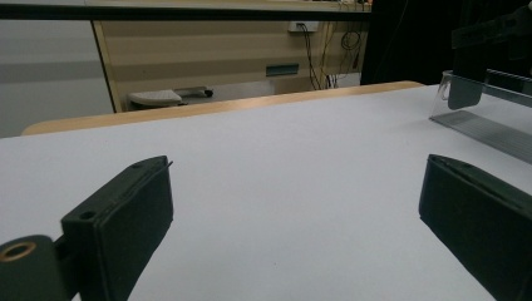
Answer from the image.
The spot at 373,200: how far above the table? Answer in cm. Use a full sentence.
Measured up from the table, the spot at 373,200 is at 0 centimeters.
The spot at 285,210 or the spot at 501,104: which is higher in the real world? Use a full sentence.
Of the spot at 285,210 and the spot at 501,104, the spot at 501,104 is higher.
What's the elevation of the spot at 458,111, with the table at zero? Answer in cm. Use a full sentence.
Measured up from the table, the spot at 458,111 is at 3 centimeters.
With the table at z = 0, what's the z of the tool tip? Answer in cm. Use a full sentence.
The fingertips are 10 centimeters off the table.
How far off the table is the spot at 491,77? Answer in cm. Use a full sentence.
Relative to the table, the height of the spot at 491,77 is 7 centimeters.
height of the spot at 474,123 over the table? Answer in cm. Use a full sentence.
The spot at 474,123 is 2 centimeters above the table.
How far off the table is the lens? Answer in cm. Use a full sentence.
The camera is 16 centimeters above the table.
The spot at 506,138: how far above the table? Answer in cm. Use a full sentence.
The spot at 506,138 is 2 centimeters above the table.
